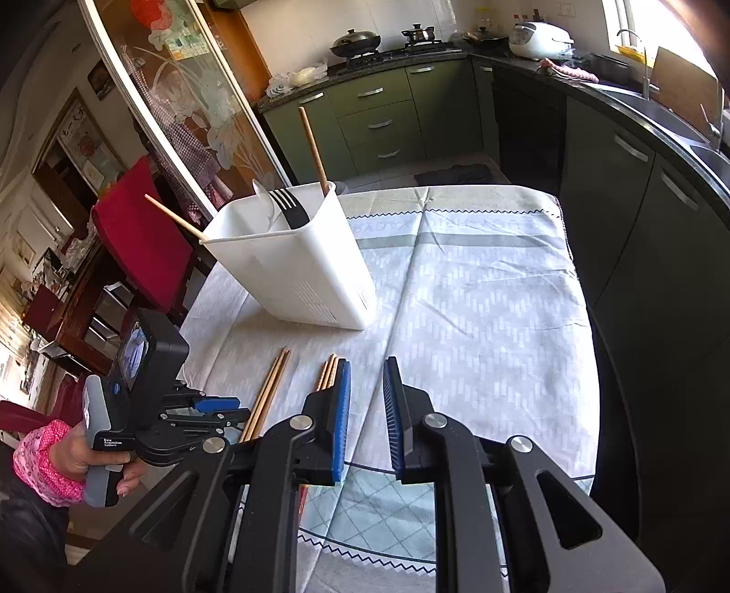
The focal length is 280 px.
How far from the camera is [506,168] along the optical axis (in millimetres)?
1319

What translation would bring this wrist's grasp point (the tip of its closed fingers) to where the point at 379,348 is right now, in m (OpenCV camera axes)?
(0.017, 0.014, 0.169)

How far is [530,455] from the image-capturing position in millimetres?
61

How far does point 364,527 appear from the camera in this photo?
19.3 cm

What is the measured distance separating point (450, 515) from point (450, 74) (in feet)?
5.906

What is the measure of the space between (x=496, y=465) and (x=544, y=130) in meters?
1.193

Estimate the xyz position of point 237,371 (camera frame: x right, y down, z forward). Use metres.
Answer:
(-0.167, 0.093, 0.339)

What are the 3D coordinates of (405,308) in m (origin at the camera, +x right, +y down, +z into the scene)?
(0.048, 0.008, 0.315)

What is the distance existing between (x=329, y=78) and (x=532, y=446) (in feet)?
5.933

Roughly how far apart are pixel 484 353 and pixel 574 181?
90.4cm

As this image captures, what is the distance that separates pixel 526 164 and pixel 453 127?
63.0 centimetres

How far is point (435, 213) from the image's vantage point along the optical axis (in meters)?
0.391

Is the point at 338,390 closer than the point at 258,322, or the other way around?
the point at 338,390

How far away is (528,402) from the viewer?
216 mm

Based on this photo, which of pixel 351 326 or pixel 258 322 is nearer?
pixel 351 326

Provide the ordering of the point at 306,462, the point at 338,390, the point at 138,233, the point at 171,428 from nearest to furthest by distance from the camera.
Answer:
1. the point at 306,462
2. the point at 338,390
3. the point at 171,428
4. the point at 138,233

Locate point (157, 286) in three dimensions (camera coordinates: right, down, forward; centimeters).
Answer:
(-86.2, -6.3, 95.4)

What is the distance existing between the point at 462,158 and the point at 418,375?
183.4 centimetres

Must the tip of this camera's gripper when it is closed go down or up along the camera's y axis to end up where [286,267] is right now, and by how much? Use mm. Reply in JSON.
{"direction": "up", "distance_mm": 65}

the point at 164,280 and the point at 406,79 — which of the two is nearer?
the point at 164,280

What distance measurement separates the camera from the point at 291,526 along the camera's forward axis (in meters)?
0.046

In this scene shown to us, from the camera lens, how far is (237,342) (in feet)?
1.206

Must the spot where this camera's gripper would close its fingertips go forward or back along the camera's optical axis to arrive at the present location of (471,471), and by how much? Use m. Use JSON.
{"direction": "back", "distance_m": 0.071}

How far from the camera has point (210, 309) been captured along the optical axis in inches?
16.99

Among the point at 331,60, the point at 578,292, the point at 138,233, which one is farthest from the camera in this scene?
the point at 331,60

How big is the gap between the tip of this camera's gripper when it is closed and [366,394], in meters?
0.154

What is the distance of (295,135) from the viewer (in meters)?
1.487
